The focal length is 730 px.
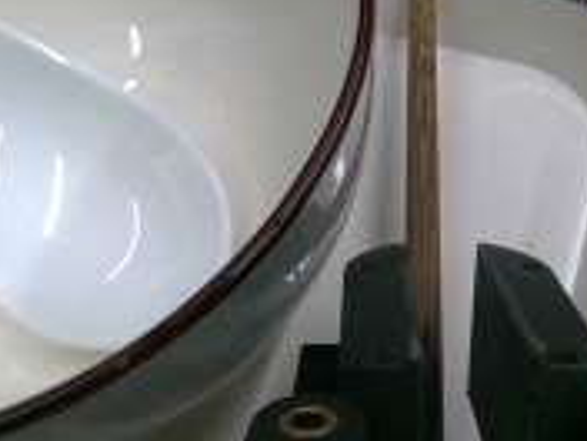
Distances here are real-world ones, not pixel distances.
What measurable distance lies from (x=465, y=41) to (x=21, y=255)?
10.4 centimetres

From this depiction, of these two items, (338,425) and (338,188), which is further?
(338,188)

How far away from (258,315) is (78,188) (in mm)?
61

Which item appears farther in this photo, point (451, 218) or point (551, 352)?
point (451, 218)

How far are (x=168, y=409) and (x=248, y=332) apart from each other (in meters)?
0.019

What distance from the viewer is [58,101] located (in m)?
0.134

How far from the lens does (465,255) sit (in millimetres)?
145

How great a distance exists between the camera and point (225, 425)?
0.448ft

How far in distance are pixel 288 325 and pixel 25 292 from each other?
0.047 meters

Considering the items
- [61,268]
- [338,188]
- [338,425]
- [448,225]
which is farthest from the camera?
[448,225]

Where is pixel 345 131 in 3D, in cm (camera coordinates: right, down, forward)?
(0.6, -1.0, 8.5)

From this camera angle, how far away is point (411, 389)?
0.074 meters

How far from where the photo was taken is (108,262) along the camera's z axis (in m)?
0.129

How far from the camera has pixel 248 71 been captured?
0.472 ft

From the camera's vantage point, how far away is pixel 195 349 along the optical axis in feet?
0.265

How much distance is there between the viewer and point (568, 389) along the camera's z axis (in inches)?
2.72

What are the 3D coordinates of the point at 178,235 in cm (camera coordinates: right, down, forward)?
(-2.0, 0.3, 13.1)
